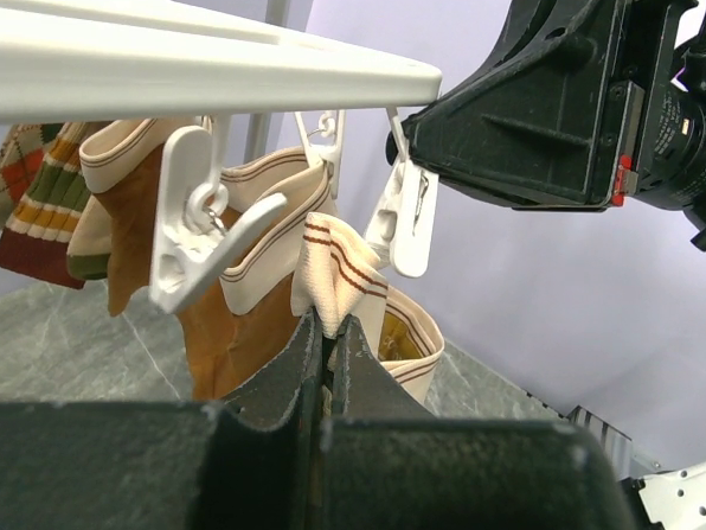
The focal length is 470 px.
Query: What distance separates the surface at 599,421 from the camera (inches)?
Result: 29.9 inches.
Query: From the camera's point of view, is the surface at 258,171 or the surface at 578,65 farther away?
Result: The surface at 258,171.
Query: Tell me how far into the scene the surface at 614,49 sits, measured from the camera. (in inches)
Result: 7.1 inches.
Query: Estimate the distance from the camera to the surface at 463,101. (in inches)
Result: 6.7 inches.
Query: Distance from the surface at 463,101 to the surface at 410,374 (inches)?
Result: 4.1 inches.
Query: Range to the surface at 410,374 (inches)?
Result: 7.0 inches.
